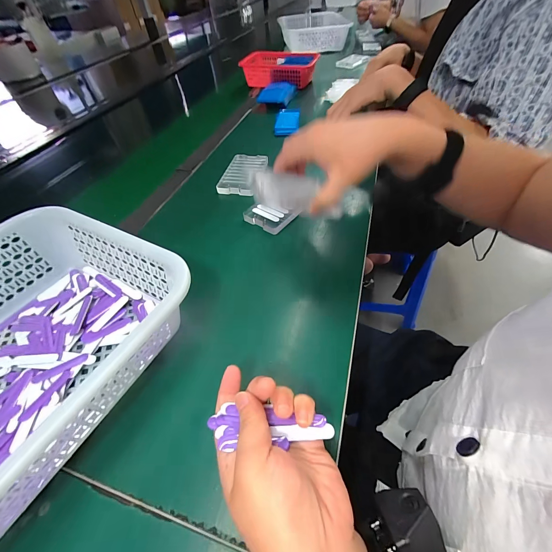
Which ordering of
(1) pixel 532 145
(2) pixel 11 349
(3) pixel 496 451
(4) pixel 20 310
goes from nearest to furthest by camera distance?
(3) pixel 496 451 → (2) pixel 11 349 → (4) pixel 20 310 → (1) pixel 532 145

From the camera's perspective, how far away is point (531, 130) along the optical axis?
0.393 metres

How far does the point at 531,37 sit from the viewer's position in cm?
37.7

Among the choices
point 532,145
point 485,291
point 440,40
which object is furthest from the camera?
point 485,291

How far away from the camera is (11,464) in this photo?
0.162 m

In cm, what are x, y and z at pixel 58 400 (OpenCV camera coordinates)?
(-20.4, 11.7, 25.7)

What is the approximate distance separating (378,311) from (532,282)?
1.701 feet

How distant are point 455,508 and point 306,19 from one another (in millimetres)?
1770

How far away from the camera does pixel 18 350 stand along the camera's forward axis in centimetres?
29.8

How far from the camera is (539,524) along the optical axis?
13.2 centimetres

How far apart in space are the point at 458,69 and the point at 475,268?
0.736 metres

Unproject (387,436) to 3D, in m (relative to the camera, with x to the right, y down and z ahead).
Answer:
(0.144, 0.207, 0.355)

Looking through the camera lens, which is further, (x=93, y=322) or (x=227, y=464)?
(x=93, y=322)

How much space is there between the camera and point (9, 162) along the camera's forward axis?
0.634 meters

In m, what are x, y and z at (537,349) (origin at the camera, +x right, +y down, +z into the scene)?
(0.171, 0.048, 0.179)

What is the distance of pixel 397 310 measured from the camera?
970 mm

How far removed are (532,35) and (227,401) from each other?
60.4 cm

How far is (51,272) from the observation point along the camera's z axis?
0.362 metres

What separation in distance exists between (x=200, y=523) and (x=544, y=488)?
21.7 cm

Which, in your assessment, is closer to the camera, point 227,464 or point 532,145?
point 227,464

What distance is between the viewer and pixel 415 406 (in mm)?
359

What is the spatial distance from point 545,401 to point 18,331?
479mm

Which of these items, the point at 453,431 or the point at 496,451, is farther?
the point at 453,431
